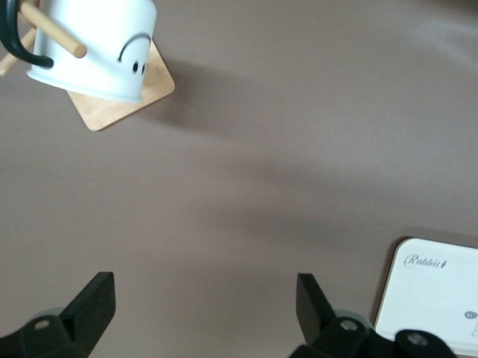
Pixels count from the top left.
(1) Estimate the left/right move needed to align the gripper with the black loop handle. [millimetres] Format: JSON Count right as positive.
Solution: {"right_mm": -129}
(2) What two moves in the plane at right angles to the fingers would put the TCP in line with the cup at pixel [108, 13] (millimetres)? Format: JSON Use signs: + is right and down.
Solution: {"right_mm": -75, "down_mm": -172}
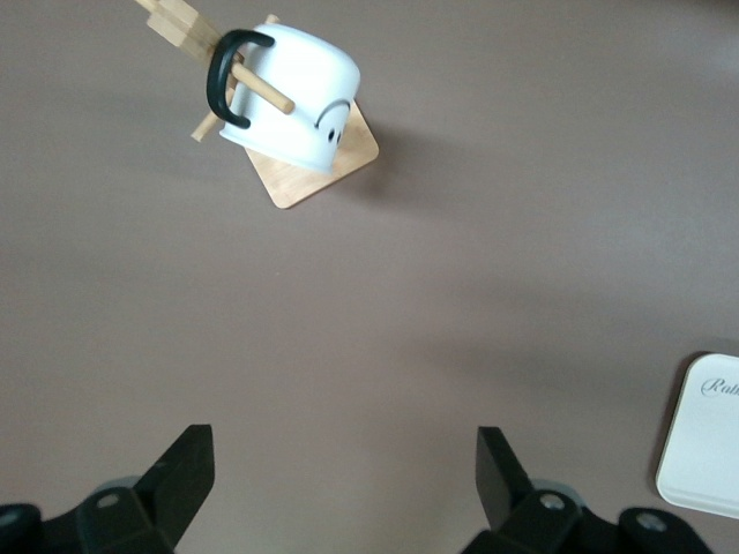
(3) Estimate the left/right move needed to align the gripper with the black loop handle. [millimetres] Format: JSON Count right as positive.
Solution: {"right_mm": -81}
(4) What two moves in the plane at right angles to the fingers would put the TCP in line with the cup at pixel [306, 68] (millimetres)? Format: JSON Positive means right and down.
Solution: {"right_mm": -36, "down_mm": -196}
